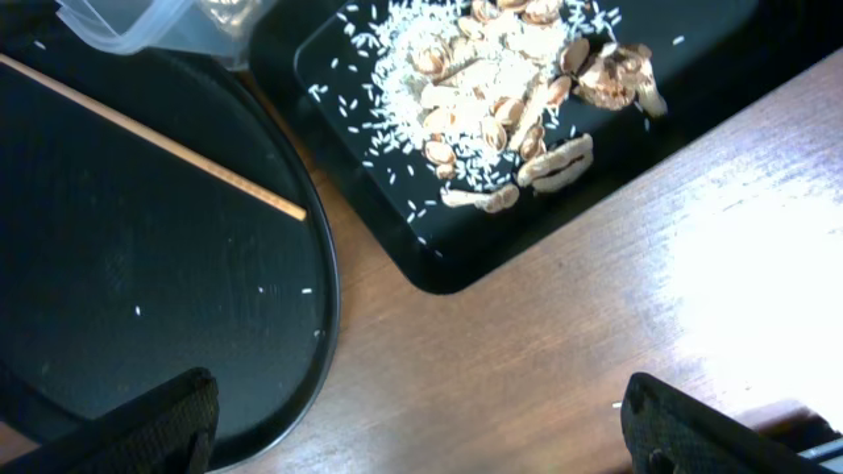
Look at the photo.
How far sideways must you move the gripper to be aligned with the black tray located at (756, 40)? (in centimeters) 18.5 right
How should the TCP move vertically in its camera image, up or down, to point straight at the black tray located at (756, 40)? up
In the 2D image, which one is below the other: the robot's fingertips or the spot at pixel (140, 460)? the spot at pixel (140, 460)
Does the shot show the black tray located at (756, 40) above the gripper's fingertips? yes
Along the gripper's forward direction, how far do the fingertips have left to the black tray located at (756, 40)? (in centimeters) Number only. 18.7
